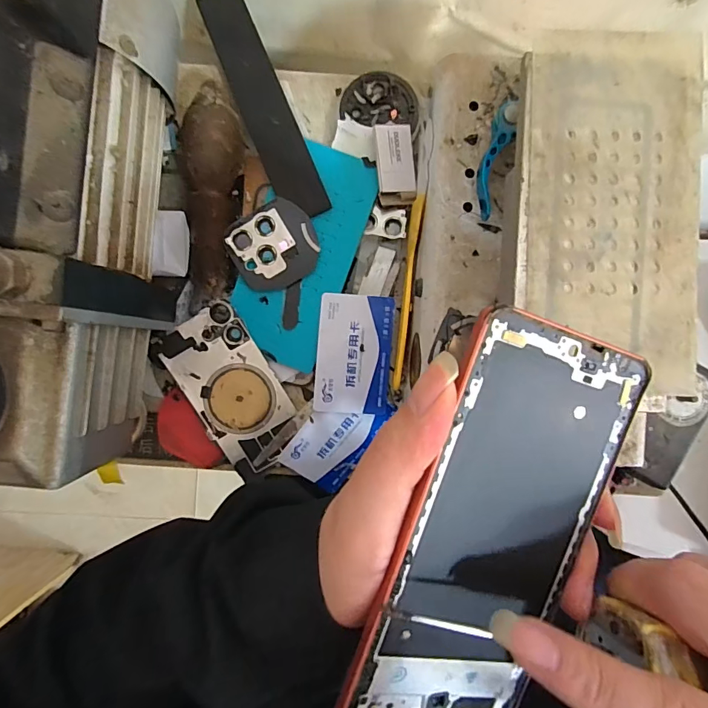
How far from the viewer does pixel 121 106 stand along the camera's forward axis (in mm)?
226

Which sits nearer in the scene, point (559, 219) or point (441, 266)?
point (559, 219)

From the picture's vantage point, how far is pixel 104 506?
4.575 feet

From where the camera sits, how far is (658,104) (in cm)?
20.1

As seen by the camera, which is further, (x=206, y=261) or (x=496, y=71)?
(x=206, y=261)

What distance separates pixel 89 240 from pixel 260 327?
12.4 centimetres

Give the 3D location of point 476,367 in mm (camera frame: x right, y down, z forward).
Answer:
(40, 4, 143)

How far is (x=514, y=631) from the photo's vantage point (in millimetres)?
138

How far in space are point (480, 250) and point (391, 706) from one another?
0.22 metres

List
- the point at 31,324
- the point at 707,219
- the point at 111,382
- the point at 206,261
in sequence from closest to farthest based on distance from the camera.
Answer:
1. the point at 31,324
2. the point at 111,382
3. the point at 206,261
4. the point at 707,219

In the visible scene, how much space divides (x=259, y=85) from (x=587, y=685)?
371 millimetres

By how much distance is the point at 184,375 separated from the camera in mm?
316

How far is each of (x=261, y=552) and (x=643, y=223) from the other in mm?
230

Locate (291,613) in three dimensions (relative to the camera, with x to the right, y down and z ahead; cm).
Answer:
(-2.7, 11.2, 18.7)

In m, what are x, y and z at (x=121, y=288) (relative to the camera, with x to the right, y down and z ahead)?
(-0.149, -0.042, 0.278)

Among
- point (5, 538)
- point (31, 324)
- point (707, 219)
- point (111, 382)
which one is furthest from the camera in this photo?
point (5, 538)

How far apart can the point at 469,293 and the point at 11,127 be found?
0.758 ft

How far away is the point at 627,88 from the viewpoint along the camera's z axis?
20.0 cm

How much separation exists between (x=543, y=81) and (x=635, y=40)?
48 mm

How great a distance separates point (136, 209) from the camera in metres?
0.24

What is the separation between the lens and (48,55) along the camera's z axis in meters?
0.19

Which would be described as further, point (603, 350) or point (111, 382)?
point (111, 382)

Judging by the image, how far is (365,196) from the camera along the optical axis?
31.5 cm
